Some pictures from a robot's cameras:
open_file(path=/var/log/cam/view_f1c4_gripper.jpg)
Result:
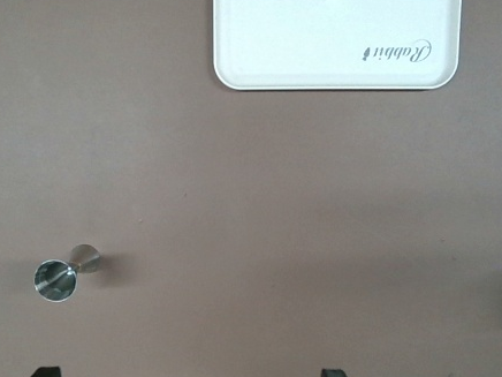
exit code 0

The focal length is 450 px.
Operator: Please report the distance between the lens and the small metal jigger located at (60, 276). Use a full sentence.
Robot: Measured from the camera, the small metal jigger located at (60, 276) is 47.2 cm away.
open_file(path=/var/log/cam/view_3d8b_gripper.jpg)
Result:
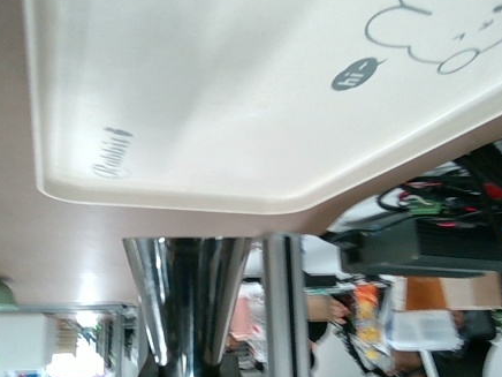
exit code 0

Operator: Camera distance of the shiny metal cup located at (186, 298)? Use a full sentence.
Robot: The camera depth at the shiny metal cup located at (186, 298) is 12.1 cm.
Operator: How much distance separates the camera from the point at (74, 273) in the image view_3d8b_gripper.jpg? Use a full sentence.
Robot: The estimated depth of the point at (74, 273) in the image view_3d8b_gripper.jpg from the camera is 82.3 cm.
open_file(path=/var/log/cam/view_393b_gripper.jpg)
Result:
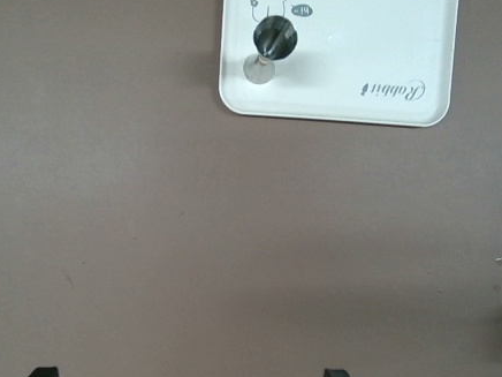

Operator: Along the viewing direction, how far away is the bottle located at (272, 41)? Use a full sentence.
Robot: Along the camera's viewing axis, the bottle located at (272, 41) is 48.6 cm out.
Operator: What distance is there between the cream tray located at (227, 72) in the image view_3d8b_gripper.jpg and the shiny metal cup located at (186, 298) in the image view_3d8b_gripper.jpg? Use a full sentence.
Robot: The segment joining the cream tray located at (227, 72) in the image view_3d8b_gripper.jpg and the shiny metal cup located at (186, 298) in the image view_3d8b_gripper.jpg has a length of 11.8 cm.
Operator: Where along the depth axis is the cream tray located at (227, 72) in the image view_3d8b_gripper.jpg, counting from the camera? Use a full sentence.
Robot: The cream tray located at (227, 72) in the image view_3d8b_gripper.jpg is at a depth of 20.5 cm.
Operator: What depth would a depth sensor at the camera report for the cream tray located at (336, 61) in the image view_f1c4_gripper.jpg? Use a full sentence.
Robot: The range from the camera to the cream tray located at (336, 61) in the image view_f1c4_gripper.jpg is 59.0 cm.
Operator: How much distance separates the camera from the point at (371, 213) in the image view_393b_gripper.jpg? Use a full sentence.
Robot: The distance between the camera and the point at (371, 213) in the image view_393b_gripper.jpg comes out to 61.8 cm.
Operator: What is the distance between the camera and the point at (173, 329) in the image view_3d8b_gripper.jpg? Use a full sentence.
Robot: The depth of the point at (173, 329) in the image view_3d8b_gripper.jpg is 12.4 cm.
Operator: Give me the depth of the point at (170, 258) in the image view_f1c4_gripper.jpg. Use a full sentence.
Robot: The depth of the point at (170, 258) in the image view_f1c4_gripper.jpg is 58.9 cm.
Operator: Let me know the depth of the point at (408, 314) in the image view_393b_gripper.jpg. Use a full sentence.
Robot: The depth of the point at (408, 314) in the image view_393b_gripper.jpg is 62.4 cm.
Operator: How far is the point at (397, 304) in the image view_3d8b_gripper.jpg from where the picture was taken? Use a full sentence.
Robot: Seen from the camera, the point at (397, 304) in the image view_3d8b_gripper.jpg lies at a depth of 83.0 cm.
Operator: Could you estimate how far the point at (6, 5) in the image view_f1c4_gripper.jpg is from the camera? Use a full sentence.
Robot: In camera coordinates, the point at (6, 5) in the image view_f1c4_gripper.jpg has a depth of 55.9 cm.
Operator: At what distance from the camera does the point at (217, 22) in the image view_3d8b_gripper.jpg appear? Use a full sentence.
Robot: The depth of the point at (217, 22) in the image view_3d8b_gripper.jpg is 17.3 cm.
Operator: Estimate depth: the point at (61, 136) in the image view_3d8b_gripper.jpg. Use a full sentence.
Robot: The camera is separated from the point at (61, 136) in the image view_3d8b_gripper.jpg by 25.4 cm.
